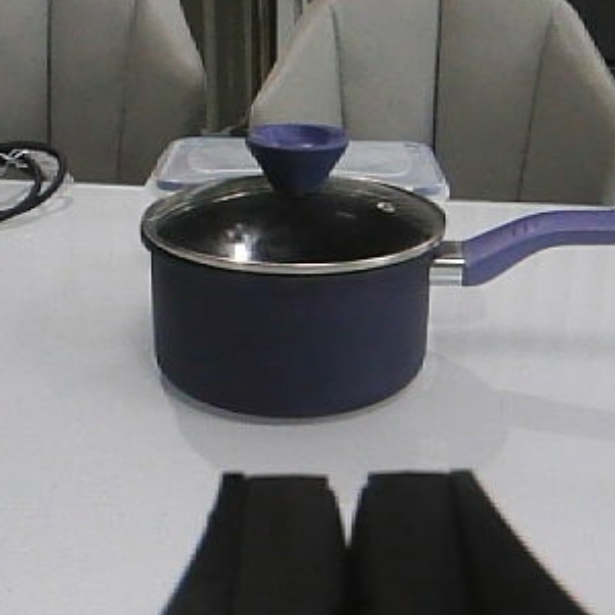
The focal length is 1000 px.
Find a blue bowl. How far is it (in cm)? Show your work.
Location: (297, 156)
Edges: (256, 158), (338, 158)
Apparent size = 338 - 256 = 82 px
True size ~ 4.5 cm
Depth = focal length * true size / apparent size = 1000 * 4.5 / 82 = 54.9 cm
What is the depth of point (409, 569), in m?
0.102
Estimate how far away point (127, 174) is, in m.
1.519
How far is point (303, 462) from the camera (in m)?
0.503
